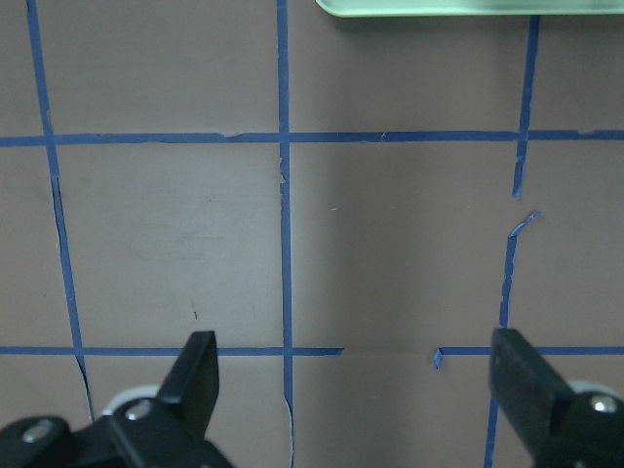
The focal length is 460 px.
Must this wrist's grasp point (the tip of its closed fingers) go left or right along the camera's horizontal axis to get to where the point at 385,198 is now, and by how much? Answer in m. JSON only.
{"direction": "right", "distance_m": 0.056}

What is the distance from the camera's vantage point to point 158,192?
0.47 meters

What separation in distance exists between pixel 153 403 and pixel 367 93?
0.39 metres

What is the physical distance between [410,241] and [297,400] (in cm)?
22.6

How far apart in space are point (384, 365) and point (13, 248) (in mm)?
424

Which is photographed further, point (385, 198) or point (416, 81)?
point (385, 198)

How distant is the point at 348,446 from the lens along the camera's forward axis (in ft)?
1.78

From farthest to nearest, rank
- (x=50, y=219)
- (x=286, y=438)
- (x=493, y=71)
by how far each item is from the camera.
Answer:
(x=286, y=438)
(x=50, y=219)
(x=493, y=71)

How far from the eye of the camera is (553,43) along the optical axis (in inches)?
16.94

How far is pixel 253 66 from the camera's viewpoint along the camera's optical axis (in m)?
0.44

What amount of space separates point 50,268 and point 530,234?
1.682ft

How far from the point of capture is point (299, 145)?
1.498 feet

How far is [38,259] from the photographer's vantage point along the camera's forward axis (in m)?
0.49

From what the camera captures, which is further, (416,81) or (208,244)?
(208,244)

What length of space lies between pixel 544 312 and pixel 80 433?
498mm

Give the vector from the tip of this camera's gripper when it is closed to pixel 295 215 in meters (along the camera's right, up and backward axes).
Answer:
(-0.037, 0.056, -0.314)

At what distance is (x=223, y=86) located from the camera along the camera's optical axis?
0.44 metres

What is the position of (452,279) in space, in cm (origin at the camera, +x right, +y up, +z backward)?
(14.2, -5.1, -48.9)

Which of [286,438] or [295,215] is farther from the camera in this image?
[286,438]

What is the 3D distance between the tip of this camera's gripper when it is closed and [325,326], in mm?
351

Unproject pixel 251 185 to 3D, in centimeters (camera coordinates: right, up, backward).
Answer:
(-7.1, 4.7, -46.6)

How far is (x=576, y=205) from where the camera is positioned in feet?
1.54

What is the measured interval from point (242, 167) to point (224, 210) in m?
0.05

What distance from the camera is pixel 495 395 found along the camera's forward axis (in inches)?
5.54

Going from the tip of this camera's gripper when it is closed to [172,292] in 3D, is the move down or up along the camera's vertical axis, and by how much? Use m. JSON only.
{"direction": "down", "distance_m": 0.026}

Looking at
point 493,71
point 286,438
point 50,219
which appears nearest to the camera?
point 493,71

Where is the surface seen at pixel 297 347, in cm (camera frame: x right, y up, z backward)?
(-2.5, -12.9, -51.1)
